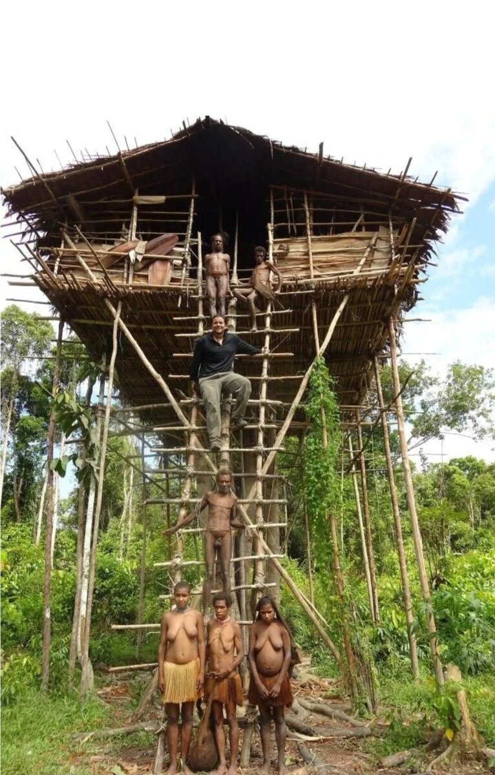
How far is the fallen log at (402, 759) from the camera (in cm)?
479.3
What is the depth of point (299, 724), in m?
5.738
